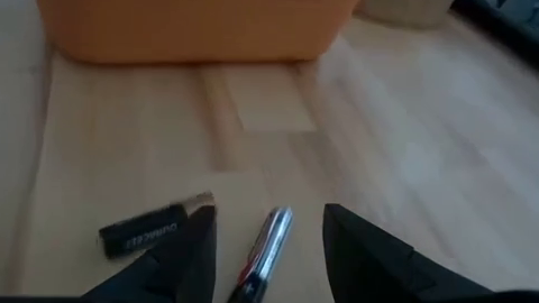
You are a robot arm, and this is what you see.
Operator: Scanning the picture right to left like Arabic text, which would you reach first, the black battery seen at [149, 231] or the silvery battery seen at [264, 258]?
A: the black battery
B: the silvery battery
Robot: B
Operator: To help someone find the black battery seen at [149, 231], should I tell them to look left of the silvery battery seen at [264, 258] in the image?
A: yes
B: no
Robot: A
